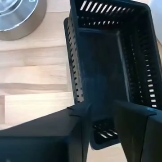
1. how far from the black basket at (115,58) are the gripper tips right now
15.3 cm
